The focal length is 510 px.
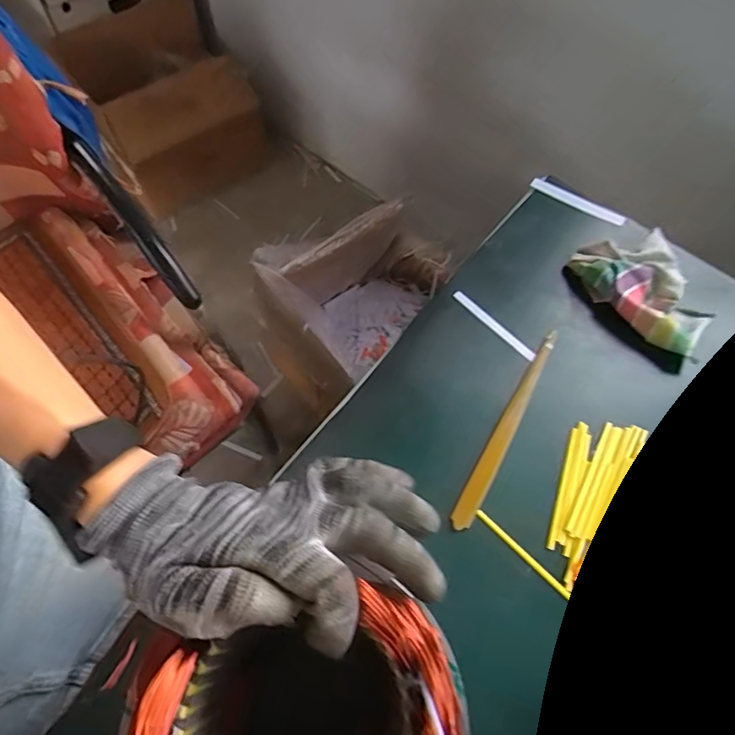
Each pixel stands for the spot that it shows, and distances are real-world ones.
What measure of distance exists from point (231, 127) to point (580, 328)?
47.06 inches

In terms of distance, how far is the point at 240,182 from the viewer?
145.3cm

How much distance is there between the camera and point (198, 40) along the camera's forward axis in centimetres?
135.8

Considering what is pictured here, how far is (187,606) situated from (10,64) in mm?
615

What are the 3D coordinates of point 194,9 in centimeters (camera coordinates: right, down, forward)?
(-44.3, -91.8, 132.2)

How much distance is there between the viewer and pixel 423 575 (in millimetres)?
242

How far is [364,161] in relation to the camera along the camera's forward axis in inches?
57.83

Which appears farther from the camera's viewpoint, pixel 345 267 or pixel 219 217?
pixel 219 217

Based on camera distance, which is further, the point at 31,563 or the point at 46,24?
the point at 46,24

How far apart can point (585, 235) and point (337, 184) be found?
1100 millimetres

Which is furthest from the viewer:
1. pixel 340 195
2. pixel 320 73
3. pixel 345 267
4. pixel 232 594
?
pixel 340 195

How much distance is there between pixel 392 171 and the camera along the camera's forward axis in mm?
1456

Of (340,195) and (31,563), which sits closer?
(31,563)

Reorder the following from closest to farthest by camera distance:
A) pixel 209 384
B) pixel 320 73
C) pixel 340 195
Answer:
pixel 209 384, pixel 320 73, pixel 340 195

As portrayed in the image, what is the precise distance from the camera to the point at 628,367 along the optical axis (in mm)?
499

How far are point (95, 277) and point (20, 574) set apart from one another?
1.625ft

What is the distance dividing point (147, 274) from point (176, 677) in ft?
2.223

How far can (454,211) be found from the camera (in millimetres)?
1398

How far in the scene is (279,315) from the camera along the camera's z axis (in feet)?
2.872

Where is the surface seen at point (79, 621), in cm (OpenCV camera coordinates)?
(-24.2, 21.3, 43.3)

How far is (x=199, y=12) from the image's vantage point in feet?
4.366

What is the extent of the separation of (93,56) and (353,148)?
2.175 ft

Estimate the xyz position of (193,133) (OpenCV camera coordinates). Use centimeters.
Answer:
(-47.1, -63.4, 139.8)
